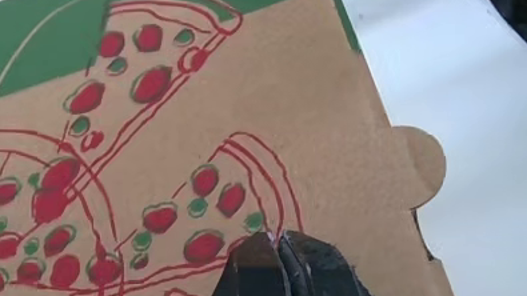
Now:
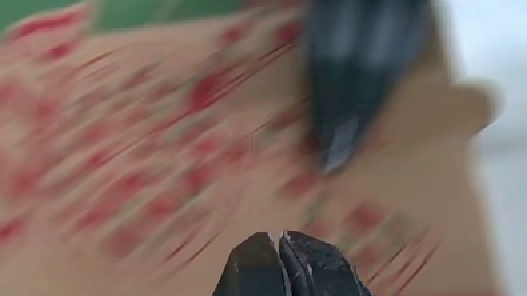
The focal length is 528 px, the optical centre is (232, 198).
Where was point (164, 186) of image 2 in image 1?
out of view
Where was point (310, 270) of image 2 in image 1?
on the gripper
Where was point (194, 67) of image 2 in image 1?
[42, 153]
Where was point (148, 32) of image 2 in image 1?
out of view
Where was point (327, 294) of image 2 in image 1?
on the gripper
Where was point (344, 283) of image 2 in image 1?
on the gripper
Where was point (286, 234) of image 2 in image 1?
on the gripper
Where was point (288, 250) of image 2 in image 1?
on the gripper
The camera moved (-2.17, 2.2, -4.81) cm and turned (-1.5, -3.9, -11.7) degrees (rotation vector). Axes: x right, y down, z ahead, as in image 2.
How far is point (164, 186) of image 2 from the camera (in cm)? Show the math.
Match in image 1: out of view, so can't triangulate
Depth ~ 15.8 cm
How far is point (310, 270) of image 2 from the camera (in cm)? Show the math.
Match in image 1: it moves with the camera, so can't triangulate
Depth ~ 7.5 cm
